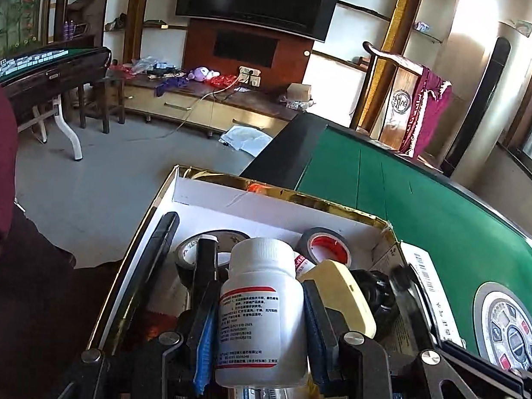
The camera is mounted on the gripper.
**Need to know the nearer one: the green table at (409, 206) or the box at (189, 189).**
box

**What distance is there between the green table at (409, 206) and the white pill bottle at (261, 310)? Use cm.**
37.1

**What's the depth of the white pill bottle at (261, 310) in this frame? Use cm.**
8.9

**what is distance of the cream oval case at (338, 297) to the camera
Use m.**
0.146

